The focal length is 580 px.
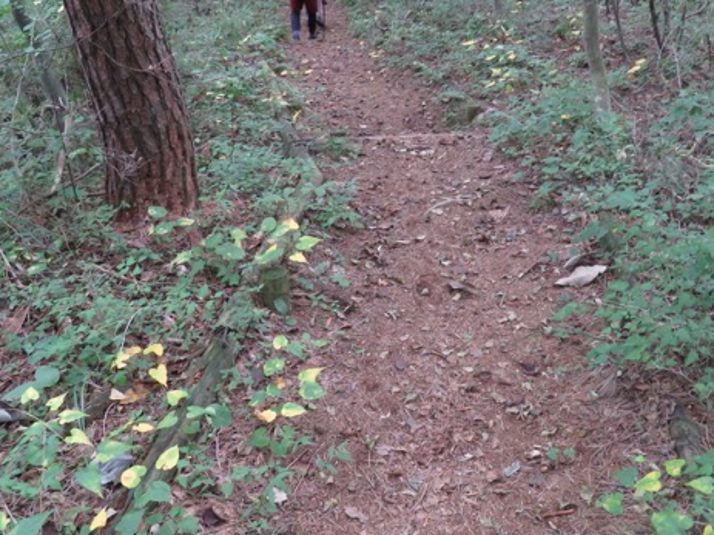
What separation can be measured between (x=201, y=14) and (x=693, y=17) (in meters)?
7.75

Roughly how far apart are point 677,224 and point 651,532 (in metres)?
2.01

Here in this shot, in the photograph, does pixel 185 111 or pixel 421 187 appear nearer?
pixel 185 111

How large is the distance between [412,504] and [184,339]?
1576 mm

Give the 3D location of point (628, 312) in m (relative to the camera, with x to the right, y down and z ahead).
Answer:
(1.50, 0.23, 3.13)

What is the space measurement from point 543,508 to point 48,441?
2329 mm

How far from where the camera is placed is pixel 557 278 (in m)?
4.07

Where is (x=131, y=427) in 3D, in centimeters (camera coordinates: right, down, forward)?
(-108, 75, 297)

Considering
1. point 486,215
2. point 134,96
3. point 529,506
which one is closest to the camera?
point 529,506

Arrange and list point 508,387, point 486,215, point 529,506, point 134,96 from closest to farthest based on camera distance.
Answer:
point 529,506, point 508,387, point 134,96, point 486,215

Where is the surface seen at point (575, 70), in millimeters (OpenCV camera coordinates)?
(2632, -2375, 6507)

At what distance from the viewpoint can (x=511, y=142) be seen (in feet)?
18.8

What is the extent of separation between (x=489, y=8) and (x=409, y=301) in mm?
7257

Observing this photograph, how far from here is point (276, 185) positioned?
4.76 metres

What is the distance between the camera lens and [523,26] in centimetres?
818

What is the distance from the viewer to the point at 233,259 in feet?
12.7

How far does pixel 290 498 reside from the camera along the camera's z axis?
293cm

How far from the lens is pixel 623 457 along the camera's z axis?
2.84 meters

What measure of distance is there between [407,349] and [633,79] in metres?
4.47

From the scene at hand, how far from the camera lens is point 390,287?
426cm

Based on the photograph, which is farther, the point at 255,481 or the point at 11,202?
the point at 11,202

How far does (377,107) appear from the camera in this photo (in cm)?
750
